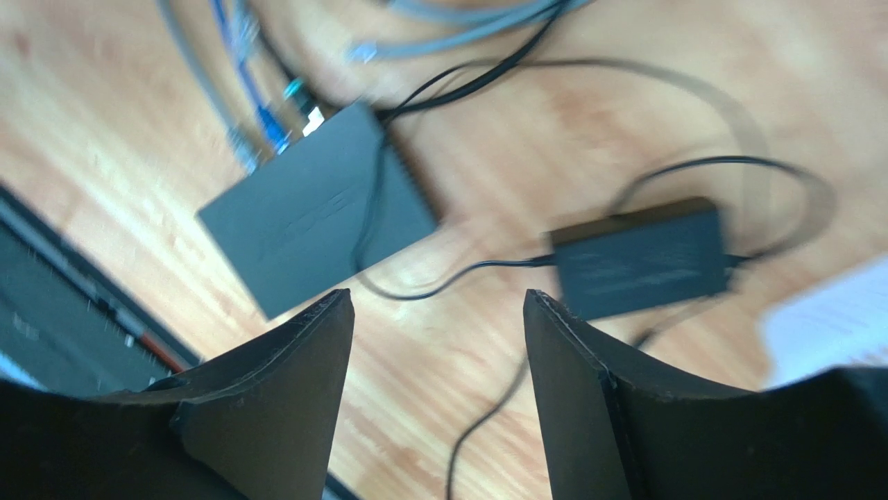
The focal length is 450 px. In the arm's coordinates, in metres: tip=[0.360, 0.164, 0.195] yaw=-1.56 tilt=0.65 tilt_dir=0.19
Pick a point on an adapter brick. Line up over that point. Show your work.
Adapter brick: at (642, 261)
Going straight down, the gripper lands at: (473, 210)
Error right in the picture ≈ 0.108 m
Error up in the picture ≈ -0.024 m
Picture right, in the arm's axes = (cos(yaw), sin(yaw)) = (cos(-1.56), sin(-1.56)) = (0.011, -1.000)
Picture up, in the arm's axes = (-sin(yaw), cos(yaw)) = (1.000, 0.011)
Move = error right × picture right + error up × picture up = 0.108 × (0.011, -1.000) + (-0.024) × (1.000, 0.011) = (-0.023, -0.108) m
Goal = tip + move = (0.360, 0.164) + (-0.023, -0.108) = (0.337, 0.056) m
Length of the move = √((-0.023)² + (-0.108)²) = 0.110 m
Already lined up (within 0.02 m)? 0.110 ≥ 0.02, so no
